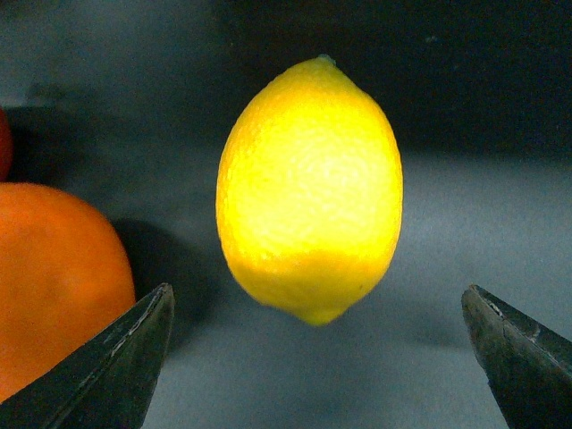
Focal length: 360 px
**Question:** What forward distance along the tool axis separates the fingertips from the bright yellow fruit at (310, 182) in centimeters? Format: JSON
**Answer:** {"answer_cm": 1.1}

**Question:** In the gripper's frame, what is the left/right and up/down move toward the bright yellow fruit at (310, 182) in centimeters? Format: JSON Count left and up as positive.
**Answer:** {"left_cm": 0.1, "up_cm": 3.1}

